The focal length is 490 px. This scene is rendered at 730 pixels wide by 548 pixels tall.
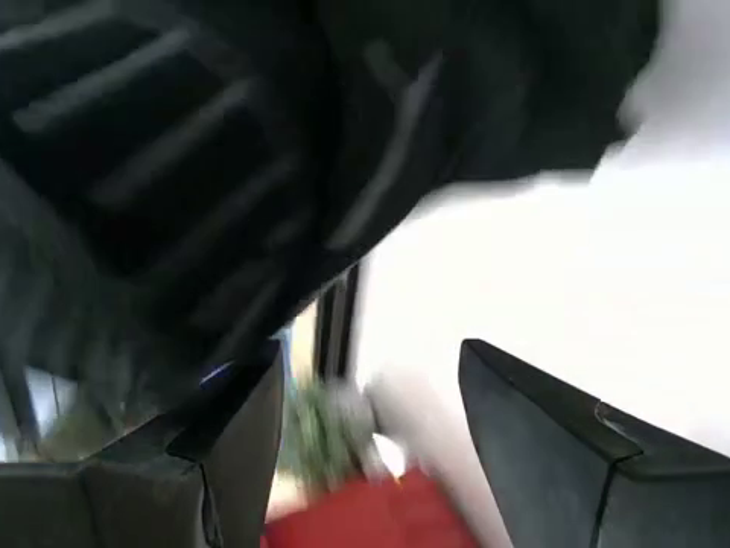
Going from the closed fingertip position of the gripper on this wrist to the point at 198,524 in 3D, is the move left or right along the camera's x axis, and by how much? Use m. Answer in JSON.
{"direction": "left", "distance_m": 0.020}

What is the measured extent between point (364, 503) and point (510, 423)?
0.458 meters

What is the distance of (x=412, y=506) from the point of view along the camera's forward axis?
49.4 cm

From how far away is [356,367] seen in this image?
683 mm

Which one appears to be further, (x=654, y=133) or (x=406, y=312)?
(x=406, y=312)

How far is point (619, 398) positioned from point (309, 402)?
1.247 ft

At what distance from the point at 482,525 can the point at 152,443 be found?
50.6 cm

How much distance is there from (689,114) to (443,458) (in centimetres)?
39.5

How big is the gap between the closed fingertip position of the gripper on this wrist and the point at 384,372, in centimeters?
51.4

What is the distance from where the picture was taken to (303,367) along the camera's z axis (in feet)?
2.418

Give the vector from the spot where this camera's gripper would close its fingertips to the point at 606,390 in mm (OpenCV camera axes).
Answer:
(160, 58, 232)

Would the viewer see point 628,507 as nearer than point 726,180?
Yes

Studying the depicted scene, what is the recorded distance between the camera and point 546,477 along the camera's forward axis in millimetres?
73

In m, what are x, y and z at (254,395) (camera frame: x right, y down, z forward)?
(-0.018, 0.020, 0.078)

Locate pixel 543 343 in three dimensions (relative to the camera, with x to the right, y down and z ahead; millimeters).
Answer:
(134, 53, 384)

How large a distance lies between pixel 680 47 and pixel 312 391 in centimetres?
51.9

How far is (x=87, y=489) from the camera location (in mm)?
34

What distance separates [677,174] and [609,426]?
262 millimetres

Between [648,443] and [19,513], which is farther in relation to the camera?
[648,443]

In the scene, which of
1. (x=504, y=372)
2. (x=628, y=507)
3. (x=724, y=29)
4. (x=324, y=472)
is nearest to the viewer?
(x=628, y=507)

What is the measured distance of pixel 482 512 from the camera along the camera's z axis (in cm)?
48.6

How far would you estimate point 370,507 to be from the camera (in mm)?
489

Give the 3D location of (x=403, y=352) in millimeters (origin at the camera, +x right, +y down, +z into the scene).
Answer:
(43, 89, 565)

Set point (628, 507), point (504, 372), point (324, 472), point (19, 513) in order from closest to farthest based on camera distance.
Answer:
point (19, 513) → point (628, 507) → point (504, 372) → point (324, 472)

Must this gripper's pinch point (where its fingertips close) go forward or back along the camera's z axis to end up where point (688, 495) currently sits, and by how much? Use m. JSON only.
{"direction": "back", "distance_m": 0.061}

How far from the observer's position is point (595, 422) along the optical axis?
0.070 metres

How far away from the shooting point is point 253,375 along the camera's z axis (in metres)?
0.084
